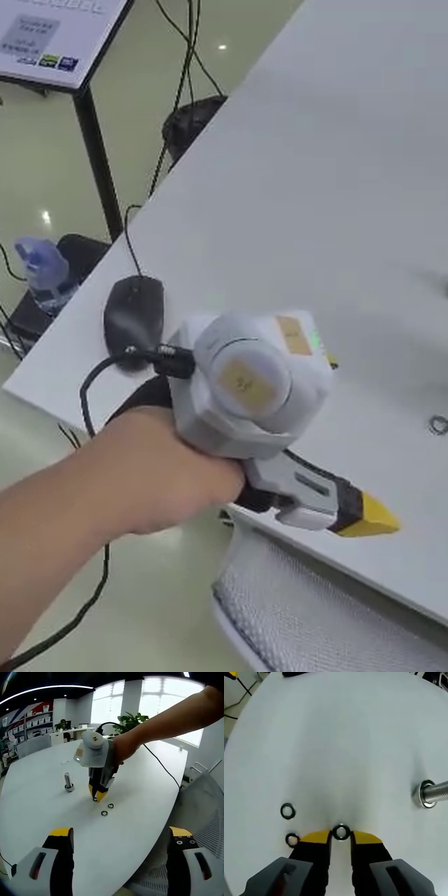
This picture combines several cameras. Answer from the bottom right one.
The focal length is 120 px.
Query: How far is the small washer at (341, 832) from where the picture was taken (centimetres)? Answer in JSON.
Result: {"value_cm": 12.5}
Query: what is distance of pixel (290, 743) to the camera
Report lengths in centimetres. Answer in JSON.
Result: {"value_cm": 14.6}
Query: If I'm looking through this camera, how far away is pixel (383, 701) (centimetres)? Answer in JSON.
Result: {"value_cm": 16.5}
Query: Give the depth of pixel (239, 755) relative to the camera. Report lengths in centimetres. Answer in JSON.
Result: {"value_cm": 14.4}
